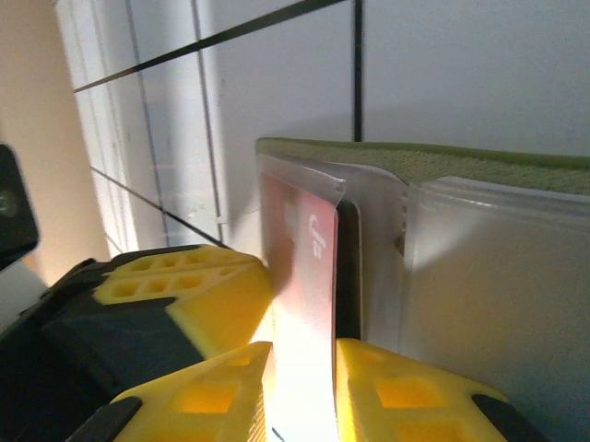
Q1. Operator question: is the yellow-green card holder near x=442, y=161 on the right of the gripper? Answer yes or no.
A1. yes

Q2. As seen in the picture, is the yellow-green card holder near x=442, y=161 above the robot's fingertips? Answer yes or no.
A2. Yes.

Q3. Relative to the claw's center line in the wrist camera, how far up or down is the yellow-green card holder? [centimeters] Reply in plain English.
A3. You need 4.9 cm up.

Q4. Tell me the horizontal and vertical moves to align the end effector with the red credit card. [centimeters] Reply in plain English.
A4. Translate 0.3 cm right and 0.2 cm up.

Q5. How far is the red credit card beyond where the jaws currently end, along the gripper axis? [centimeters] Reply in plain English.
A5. Approx. 3.5 cm.

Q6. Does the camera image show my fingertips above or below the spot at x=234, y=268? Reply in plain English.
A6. In the camera image, the fingertips are below the spot at x=234, y=268.

